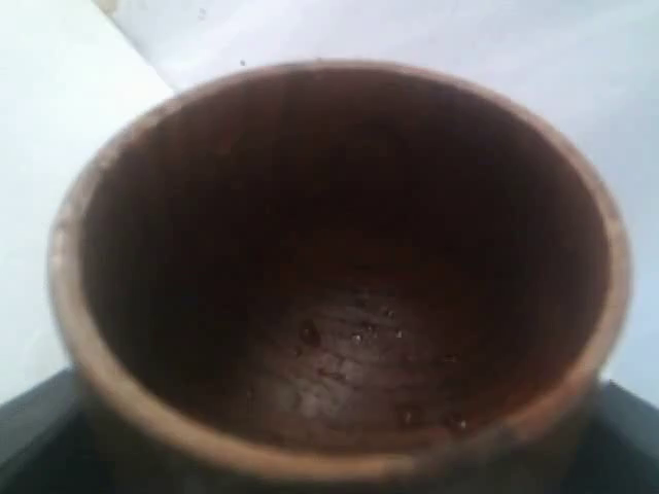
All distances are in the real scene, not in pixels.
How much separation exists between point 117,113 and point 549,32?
1.366 ft

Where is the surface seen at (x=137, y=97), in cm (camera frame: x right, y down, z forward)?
(-21.0, -14.0, 56.3)

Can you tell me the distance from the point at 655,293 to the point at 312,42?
0.393m

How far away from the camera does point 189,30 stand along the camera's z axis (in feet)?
1.867

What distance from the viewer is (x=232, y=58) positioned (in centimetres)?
55.7

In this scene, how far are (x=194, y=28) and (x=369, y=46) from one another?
0.691ft

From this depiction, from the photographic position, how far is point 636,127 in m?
0.411

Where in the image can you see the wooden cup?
(340, 269)

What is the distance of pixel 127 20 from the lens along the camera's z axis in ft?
1.980

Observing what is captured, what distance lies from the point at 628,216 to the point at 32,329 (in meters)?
0.479

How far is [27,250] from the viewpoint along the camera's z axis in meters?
0.394

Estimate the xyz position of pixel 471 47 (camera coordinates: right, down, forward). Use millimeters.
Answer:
(124, -153, 444)

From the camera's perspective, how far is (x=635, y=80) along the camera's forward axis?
1.309ft

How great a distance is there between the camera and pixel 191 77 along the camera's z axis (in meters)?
0.594

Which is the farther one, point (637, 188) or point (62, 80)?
point (62, 80)

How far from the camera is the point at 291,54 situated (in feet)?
1.715

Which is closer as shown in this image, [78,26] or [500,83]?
[500,83]

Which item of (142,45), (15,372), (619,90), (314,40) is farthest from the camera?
(142,45)
